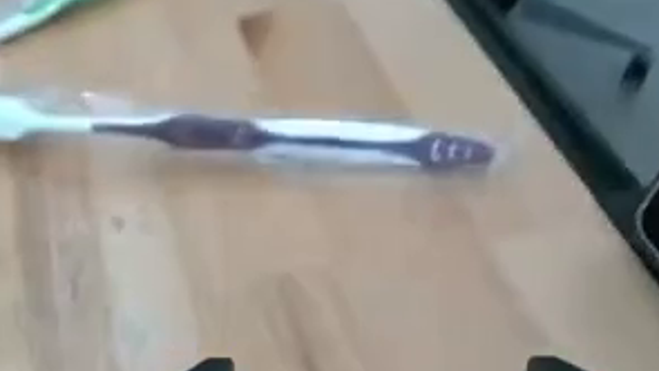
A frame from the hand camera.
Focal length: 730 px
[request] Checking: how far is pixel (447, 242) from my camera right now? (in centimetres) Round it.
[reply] 23 cm
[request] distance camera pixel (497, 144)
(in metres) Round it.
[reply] 0.26 m
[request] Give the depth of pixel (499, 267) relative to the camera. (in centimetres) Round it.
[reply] 22 cm
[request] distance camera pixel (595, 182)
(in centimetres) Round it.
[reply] 25 cm
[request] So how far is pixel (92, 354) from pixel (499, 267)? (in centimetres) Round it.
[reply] 12 cm
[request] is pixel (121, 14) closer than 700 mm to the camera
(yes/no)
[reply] yes
